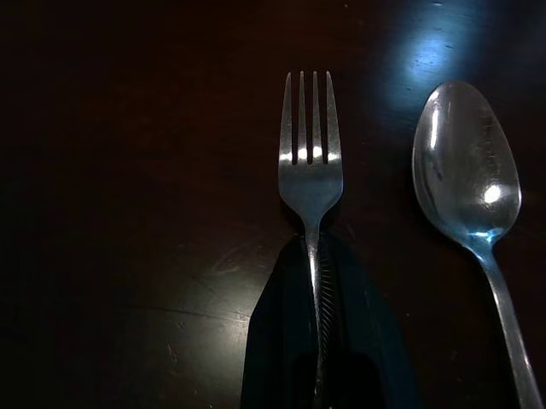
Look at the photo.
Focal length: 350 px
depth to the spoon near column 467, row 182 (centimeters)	11.1
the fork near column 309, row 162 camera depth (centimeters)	12.5
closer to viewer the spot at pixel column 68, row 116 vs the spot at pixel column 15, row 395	spot at pixel column 15, row 395
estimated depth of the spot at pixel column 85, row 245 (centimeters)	11.6
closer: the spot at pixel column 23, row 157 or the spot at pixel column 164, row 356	spot at pixel column 164, row 356
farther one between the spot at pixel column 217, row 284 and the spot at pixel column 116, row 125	spot at pixel column 116, row 125
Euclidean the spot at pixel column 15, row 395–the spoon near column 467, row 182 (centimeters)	14.3
